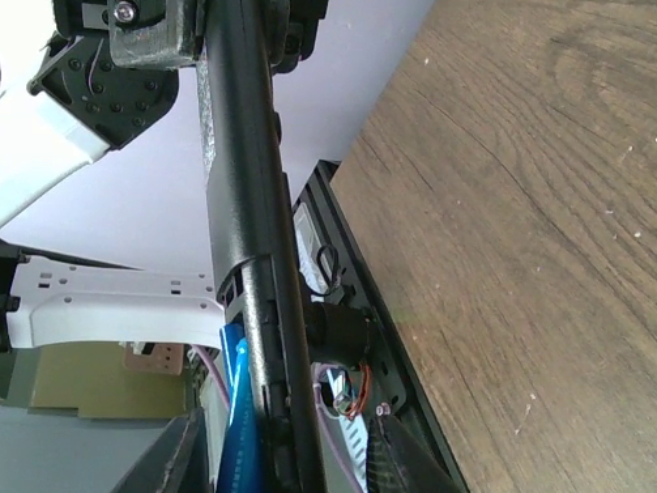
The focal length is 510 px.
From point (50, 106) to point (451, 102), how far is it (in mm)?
381

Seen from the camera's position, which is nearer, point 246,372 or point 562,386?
point 246,372

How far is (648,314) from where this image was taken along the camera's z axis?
0.313 metres

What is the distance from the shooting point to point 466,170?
1.579ft

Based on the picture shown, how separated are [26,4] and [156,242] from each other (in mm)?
366

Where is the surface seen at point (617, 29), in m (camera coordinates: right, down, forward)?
(0.206, -0.155, 0.377)

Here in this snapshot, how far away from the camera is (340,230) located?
0.655 m

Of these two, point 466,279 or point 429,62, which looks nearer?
point 466,279

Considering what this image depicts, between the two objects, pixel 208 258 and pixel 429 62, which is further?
pixel 208 258

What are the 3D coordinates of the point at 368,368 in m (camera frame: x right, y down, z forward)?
(0.041, 0.125, 0.525)

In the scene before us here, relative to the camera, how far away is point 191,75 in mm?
638

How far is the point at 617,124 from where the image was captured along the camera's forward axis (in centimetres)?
36.0

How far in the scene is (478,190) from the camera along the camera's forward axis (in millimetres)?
462

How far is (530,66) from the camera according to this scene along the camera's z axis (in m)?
0.440

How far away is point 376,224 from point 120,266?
0.446 meters

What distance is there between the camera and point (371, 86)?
0.718m

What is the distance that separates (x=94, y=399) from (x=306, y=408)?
3.614 metres

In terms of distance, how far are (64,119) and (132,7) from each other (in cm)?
14.0

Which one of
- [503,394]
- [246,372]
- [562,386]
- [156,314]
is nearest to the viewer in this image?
[246,372]

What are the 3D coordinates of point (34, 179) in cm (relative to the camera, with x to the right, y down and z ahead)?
(-17.8, -4.1, 29.9)

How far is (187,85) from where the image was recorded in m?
0.645

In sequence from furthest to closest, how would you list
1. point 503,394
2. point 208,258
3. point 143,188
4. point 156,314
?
point 208,258, point 143,188, point 156,314, point 503,394

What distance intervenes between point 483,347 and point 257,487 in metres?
0.364
